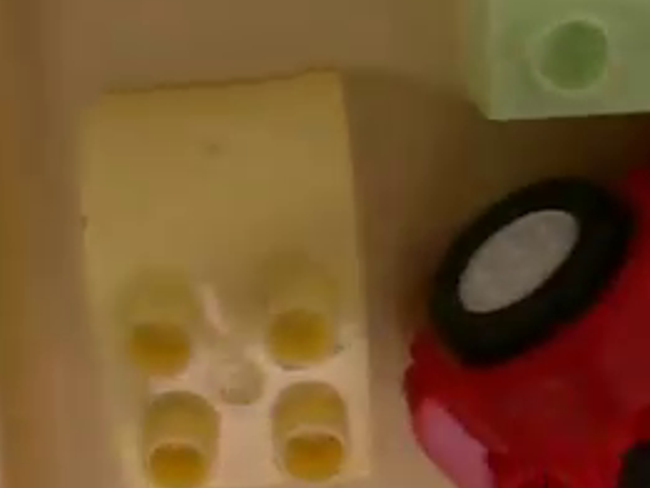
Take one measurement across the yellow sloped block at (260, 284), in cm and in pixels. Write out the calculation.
Actual size ≈ 3.2 cm
Opposite edges: (85, 303), (365, 274)
Apparent size = sqrt((365 - 85)^2 + (303 - 274)^2) = 281 px
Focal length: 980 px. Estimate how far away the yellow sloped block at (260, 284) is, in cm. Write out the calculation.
Distance = focal length * actual size / apparent size = 980 * 3.2 / 281 = 11.2 cm
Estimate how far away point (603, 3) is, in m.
0.102
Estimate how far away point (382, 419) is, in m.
0.143
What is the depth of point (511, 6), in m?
0.103
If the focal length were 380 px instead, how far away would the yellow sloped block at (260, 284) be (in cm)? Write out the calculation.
Distance = focal length * actual size / apparent size = 380 * 3.2 / 281 = 4.3 cm
